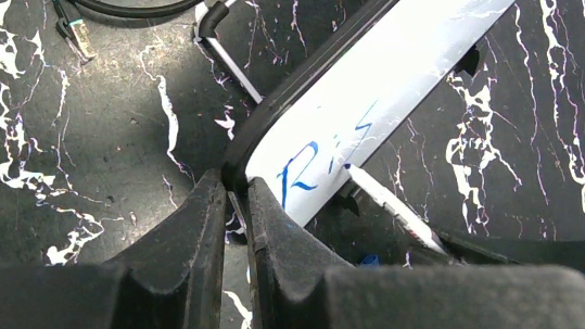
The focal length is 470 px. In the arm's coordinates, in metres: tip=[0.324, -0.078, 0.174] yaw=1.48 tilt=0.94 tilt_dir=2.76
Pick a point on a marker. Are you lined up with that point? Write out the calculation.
Marker: pixel (415, 226)
Going straight down, the gripper lands at: (147, 154)
Gap right in the picture ≈ 0.146 m
Gap up in the picture ≈ -0.042 m
Picture right, in the arm's axes = (cos(yaw), sin(yaw)) = (cos(1.48), sin(1.48)) = (0.091, 0.996)
Picture up, in the arm's axes = (-sin(yaw), cos(yaw)) = (-0.996, 0.091)
Move = gap right × picture right + gap up × picture up = 0.146 × (0.091, 0.996) + (-0.042) × (-0.996, 0.091) = (0.055, 0.142) m
New position = tip + move = (0.324, -0.078) + (0.055, 0.142) = (0.379, 0.064) m
Length of the move = √(0.055² + 0.142²) = 0.152 m
Lined up (within 0.02 m)? 0.152 ≥ 0.02, so no
